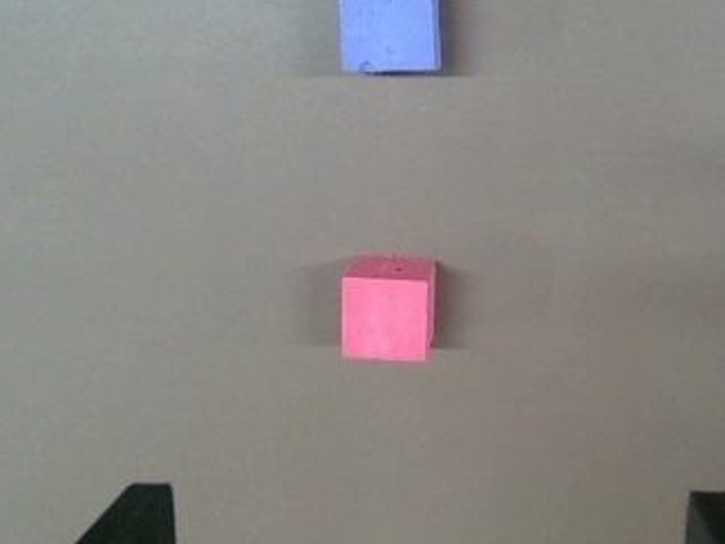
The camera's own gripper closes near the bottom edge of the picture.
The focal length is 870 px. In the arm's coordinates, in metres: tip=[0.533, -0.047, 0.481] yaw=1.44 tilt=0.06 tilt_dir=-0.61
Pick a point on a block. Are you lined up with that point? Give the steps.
Block: pixel (385, 292)
Spot straight below the gripper: (492, 202)
Error right in the image ~ -0.073 m
Error up in the image ~ -0.054 m
Image right, in the arm's axes = (cos(yaw), sin(yaw)) = (cos(1.44), sin(1.44)) = (0.130, 0.991)
Image up, in the arm's axes = (-sin(yaw), cos(yaw)) = (-0.991, 0.130)
Move = error right * image right + error up * image up = -0.073 * (0.130, 0.991) + (-0.054) * (-0.991, 0.130) = (0.044, -0.079) m
New position = tip + move = (0.533, -0.047) + (0.044, -0.079) = (0.577, -0.126) m
Length of the move = sqrt(0.044**2 + (-0.079)**2) = 0.090 m
Lined up (within 0.02 m)? 0.090 >= 0.02, so no
